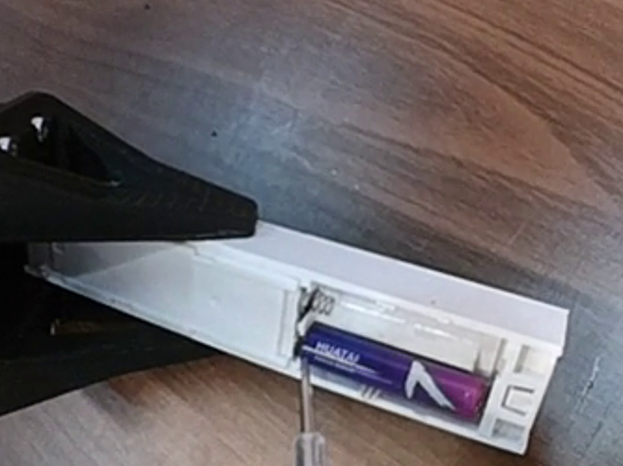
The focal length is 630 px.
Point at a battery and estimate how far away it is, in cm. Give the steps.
Position in the image: (439, 386)
Edges: (302, 342), (484, 402)
Size in the image = √((484 − 302)² + (402 − 342)²) = 192 px
True size ≈ 4.4 cm
Distance from the camera = focal length × true size / size in the image = 630 × 4.4 / 192 = 14.4 cm
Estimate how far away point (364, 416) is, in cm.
16.5
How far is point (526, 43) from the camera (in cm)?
16.6
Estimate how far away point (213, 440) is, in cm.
18.1
